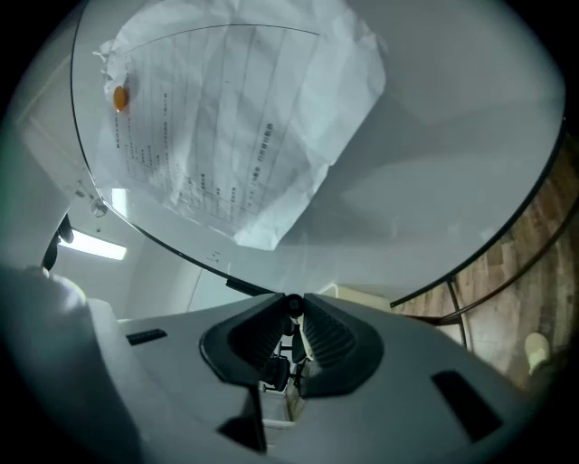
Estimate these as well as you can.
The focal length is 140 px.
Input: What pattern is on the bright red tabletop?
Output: The tabletop is white and plain, not red.
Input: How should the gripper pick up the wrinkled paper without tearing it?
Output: Pinch a raised fold or loose edge gently and lift it slowly.
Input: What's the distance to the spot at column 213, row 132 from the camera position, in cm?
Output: 7.5 centimeters
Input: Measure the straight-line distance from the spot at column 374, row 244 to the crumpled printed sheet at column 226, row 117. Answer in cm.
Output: 14.9 centimeters
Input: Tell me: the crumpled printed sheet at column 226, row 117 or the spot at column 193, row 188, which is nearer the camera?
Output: The crumpled printed sheet at column 226, row 117
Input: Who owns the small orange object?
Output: Can't tell from the photo.
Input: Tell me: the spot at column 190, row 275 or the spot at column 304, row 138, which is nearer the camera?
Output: The spot at column 304, row 138
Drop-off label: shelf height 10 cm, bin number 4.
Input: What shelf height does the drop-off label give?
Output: The label gives a shelf height of 10 cm.
